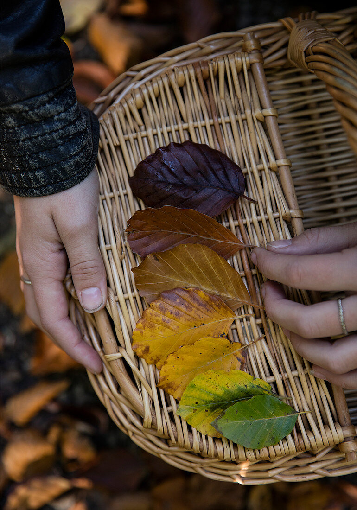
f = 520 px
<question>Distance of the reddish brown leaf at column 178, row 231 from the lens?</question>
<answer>0.296 m</answer>
